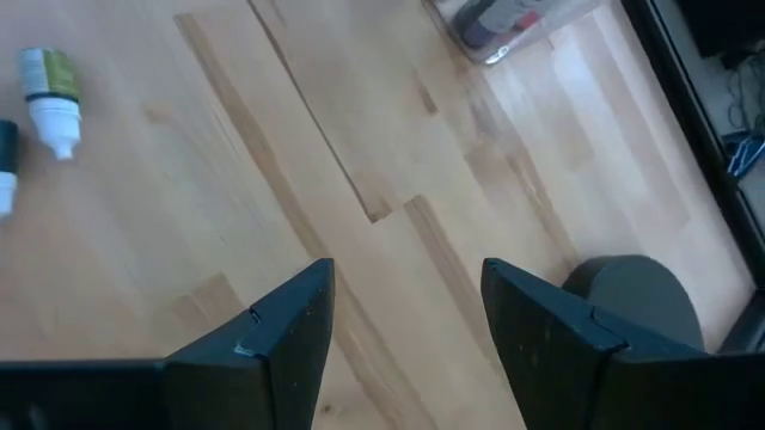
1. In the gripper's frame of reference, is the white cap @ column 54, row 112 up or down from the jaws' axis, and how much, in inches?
up by 1.5
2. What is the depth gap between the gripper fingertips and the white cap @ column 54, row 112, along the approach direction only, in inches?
3.0
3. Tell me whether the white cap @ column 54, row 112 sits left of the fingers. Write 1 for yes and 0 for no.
1
